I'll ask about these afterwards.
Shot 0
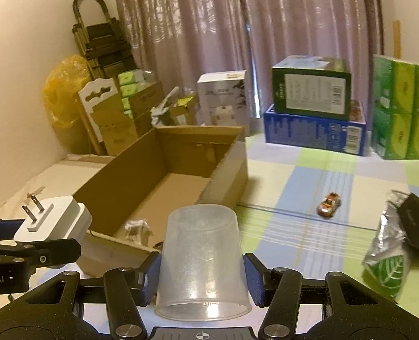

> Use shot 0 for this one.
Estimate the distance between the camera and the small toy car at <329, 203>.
43.1 centimeters
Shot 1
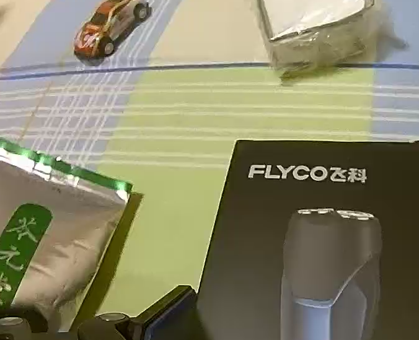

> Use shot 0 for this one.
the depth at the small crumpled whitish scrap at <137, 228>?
43.4 centimeters
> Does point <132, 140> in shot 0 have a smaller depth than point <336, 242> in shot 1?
no
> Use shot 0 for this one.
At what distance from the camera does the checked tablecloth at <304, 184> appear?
52.1 centimeters
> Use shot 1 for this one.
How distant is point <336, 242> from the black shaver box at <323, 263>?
0.7 centimeters
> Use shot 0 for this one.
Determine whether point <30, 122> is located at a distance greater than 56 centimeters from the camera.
yes
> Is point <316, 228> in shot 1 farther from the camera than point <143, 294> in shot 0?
yes
